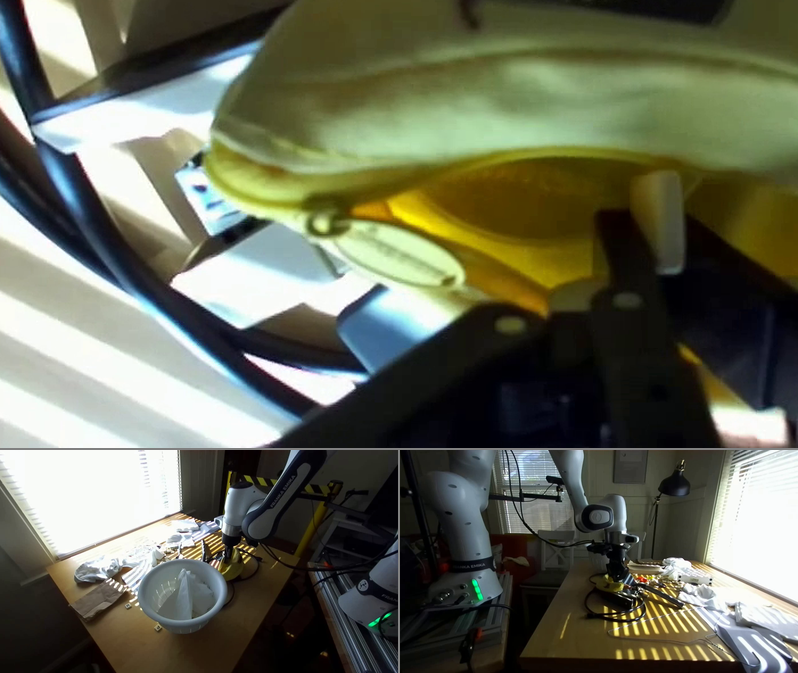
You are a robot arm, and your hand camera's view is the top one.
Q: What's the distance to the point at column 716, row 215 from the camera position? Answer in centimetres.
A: About 15.4 cm
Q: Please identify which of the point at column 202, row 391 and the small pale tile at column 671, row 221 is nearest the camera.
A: The small pale tile at column 671, row 221
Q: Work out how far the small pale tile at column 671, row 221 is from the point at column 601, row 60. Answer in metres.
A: About 0.037 m
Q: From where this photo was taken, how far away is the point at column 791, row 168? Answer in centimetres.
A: About 12.6 cm
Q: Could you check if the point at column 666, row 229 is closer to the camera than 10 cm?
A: No
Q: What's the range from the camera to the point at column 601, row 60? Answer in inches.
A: About 4.7 in
